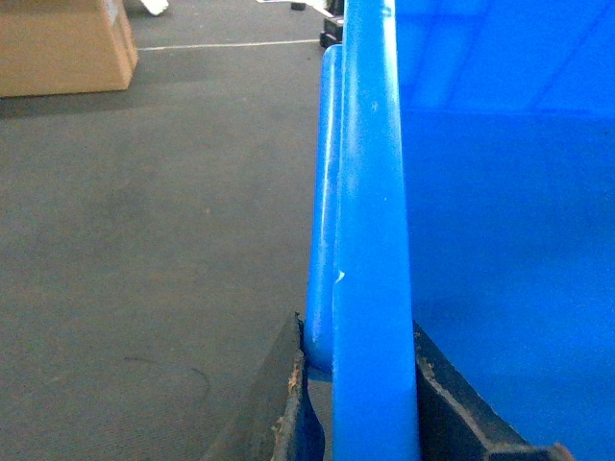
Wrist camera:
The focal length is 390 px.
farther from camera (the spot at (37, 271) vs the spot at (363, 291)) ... spot at (37, 271)
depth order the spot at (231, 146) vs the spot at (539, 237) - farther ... spot at (231, 146)
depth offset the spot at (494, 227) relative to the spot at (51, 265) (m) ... -0.26
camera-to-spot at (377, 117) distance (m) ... 0.10
